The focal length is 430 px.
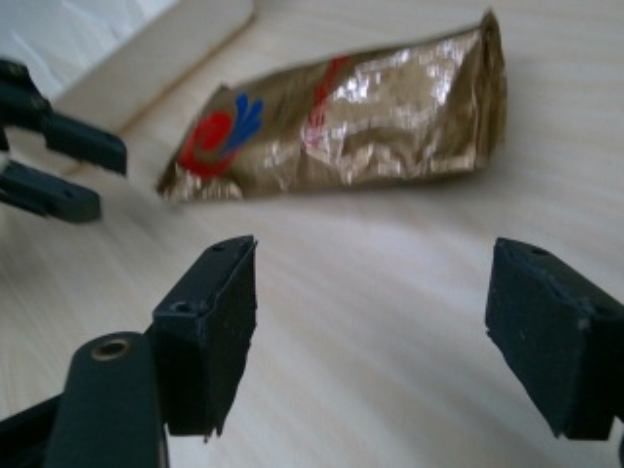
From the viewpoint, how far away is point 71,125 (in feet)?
0.712

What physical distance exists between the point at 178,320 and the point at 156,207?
218 millimetres

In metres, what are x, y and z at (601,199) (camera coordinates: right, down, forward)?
(0.115, -0.014, 0.162)

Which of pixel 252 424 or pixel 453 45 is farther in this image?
pixel 453 45

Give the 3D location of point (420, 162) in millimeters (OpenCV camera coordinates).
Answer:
(46, -30, 177)

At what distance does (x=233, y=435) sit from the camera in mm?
169

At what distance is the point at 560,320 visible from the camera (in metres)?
0.071

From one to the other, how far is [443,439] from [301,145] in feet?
0.463

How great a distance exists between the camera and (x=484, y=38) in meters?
0.184

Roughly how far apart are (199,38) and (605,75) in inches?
10.92

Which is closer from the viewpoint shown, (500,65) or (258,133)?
(500,65)

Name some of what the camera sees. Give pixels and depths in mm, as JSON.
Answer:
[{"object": "packet", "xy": [357, 117], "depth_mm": 200}]

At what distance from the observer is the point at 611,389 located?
6.6 centimetres

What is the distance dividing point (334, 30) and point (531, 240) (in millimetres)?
218

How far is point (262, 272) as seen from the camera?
0.209 meters

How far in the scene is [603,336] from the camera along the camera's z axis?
6.4 centimetres

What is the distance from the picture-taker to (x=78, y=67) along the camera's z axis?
0.403 m

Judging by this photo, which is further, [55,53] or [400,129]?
[55,53]
